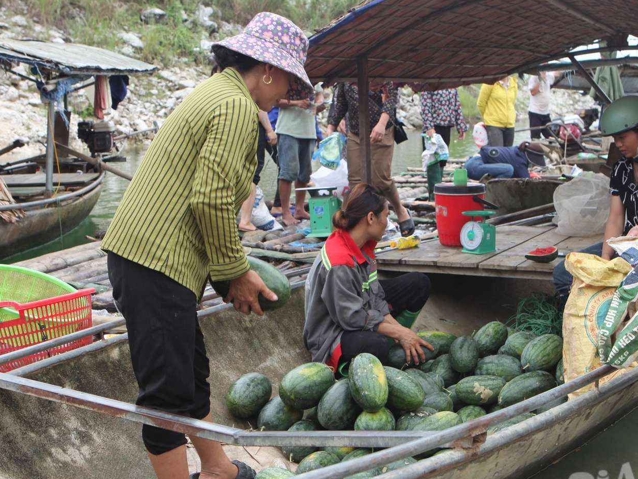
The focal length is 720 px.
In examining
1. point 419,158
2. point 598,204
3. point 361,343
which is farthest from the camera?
point 419,158

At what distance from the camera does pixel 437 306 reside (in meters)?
5.10

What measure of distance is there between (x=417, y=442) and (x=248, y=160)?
108cm

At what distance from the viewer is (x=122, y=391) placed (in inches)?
137

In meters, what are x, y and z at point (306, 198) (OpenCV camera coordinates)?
(-0.16, -0.53, 9.36)

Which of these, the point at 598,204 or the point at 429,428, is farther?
the point at 598,204

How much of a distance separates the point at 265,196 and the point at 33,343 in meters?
9.11

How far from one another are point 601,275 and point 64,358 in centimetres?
237

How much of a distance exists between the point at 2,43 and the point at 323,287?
6300 millimetres

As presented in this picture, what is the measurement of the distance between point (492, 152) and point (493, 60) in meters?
2.50

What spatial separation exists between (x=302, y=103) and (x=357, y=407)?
4563mm

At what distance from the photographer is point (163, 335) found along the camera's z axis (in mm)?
2478

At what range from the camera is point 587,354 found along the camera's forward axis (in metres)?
3.08

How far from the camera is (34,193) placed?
956 cm

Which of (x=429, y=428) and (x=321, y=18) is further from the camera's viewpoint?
(x=321, y=18)

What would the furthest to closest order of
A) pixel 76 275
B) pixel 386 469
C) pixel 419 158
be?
1. pixel 419 158
2. pixel 76 275
3. pixel 386 469

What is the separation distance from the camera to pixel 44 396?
9.21 ft

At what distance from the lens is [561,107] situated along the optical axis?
34.5 metres

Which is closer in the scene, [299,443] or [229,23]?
[299,443]

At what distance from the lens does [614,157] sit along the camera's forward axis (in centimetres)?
494

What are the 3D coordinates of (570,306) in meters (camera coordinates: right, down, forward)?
(1.11, 0.30, 3.10)

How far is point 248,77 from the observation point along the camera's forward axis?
2.60m

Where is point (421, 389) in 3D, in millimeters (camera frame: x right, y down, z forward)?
(484, 708, 3387)
